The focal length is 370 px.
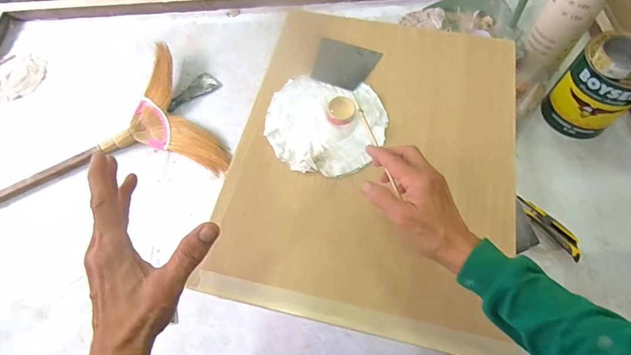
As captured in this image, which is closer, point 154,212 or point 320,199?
point 320,199

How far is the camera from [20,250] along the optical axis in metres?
0.960

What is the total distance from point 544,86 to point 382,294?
79.7cm

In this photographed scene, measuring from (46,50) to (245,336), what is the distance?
3.646 feet

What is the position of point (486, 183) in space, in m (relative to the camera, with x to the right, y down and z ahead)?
(0.235, 0.008, 0.506)

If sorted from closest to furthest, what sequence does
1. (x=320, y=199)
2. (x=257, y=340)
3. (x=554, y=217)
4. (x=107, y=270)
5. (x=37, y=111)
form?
(x=107, y=270) → (x=320, y=199) → (x=257, y=340) → (x=554, y=217) → (x=37, y=111)

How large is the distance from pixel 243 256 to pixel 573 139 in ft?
2.929

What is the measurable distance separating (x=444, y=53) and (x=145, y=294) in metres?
0.546

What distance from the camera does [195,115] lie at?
1023mm

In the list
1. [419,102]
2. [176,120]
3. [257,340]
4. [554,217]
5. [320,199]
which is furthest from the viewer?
[176,120]

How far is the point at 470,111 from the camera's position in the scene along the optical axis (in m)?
0.555

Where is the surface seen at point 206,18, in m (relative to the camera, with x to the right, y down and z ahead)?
(-0.356, -0.519, 1.200)

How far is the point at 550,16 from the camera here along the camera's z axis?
0.872m

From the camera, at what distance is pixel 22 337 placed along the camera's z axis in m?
0.890

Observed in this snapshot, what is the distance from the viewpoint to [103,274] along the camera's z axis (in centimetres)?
29.8

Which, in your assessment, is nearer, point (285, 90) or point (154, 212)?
point (285, 90)

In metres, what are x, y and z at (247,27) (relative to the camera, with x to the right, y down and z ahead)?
(-0.217, -0.484, 1.184)

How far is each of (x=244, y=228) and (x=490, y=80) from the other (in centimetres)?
43.8

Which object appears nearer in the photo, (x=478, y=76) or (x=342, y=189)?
(x=342, y=189)

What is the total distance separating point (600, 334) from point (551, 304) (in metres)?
0.037

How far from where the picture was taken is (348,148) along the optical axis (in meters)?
0.537

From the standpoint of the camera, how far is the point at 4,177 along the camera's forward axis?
107.1 cm

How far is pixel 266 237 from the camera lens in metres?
0.500
